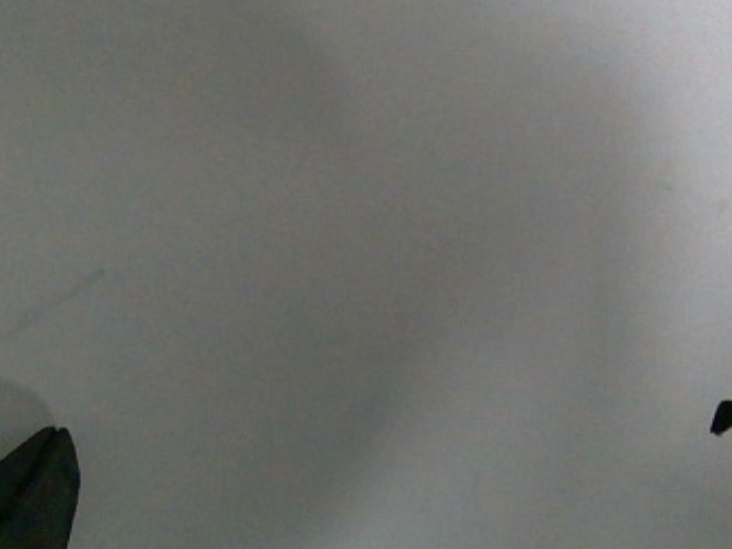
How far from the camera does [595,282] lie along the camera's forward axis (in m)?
0.153

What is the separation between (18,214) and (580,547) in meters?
0.114

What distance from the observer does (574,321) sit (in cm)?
15.1

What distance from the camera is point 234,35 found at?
0.109 meters

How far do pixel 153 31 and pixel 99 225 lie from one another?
0.024 m

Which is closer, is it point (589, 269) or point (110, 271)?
point (110, 271)

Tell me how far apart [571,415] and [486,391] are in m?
0.021

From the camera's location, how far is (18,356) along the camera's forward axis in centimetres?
9.8

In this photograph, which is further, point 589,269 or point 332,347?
point 589,269

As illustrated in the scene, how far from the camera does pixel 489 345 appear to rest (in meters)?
0.140

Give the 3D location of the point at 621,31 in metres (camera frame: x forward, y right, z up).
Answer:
(0.151, 0.044, 0.042)

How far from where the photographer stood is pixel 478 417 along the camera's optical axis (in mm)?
141

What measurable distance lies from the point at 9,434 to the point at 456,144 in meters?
0.074

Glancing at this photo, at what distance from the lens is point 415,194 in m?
0.128

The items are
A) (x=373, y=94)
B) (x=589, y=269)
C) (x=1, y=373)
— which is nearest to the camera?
(x=1, y=373)

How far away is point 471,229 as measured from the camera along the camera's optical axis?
13.5 cm

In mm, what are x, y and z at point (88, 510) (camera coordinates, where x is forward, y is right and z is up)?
(104, -34, -28)

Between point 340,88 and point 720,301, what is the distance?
98mm

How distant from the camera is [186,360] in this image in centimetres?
11.0

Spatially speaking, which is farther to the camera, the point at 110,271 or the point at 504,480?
the point at 504,480

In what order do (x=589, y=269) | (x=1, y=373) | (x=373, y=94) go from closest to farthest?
(x=1, y=373) < (x=373, y=94) < (x=589, y=269)

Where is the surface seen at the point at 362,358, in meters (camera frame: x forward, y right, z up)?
(0.126, -0.001, -0.012)

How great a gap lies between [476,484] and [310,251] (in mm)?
50
